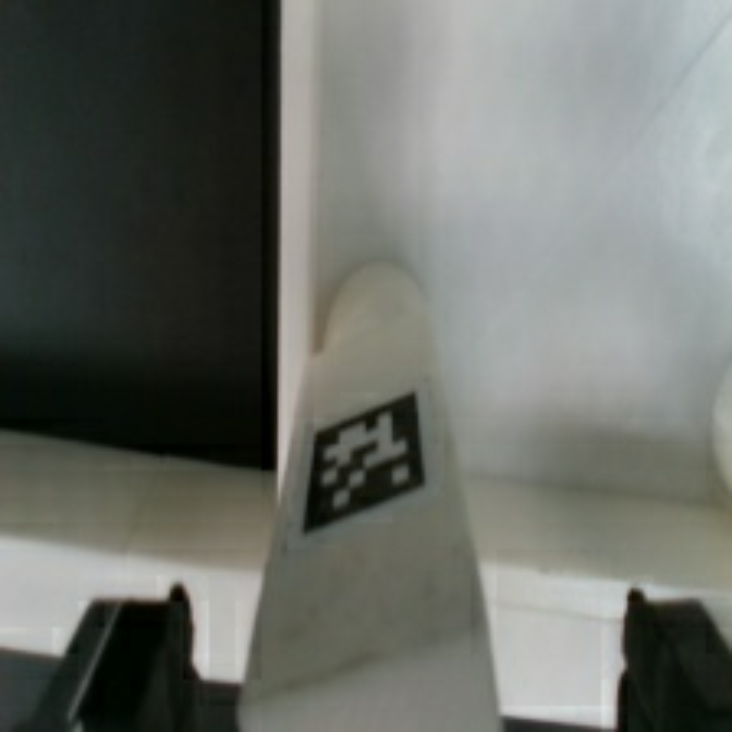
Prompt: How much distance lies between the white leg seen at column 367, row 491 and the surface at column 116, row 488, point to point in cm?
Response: 9.3

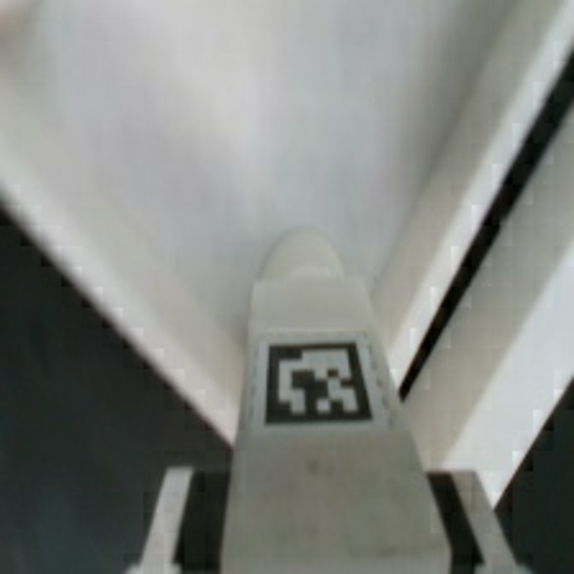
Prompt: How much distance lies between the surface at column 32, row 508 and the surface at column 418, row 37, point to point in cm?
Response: 17.0

